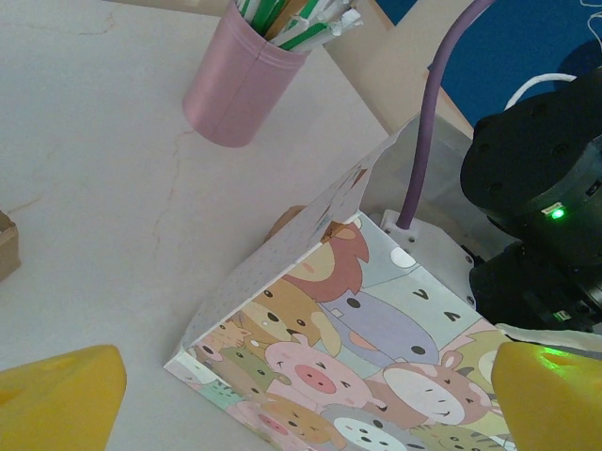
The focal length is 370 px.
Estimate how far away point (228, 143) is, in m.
0.482
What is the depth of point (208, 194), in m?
0.432
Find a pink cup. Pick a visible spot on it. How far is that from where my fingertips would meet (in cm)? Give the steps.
Where the fingertips would meet: at (307, 362), depth ≈ 9.4 cm
Pink cup: at (245, 72), depth ≈ 39.8 cm
Forward = object depth - fingertip depth = 39.8 - 9.4 = 30.4 cm
Right of the fingertips ≈ -6.2 cm
Down from the fingertips ≈ -19.9 cm
Straight-line distance = √(forward² + right² + down²) = √(30.4² + (-6.2)² + (-19.9)²) = 36.9 cm
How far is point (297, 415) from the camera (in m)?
0.273
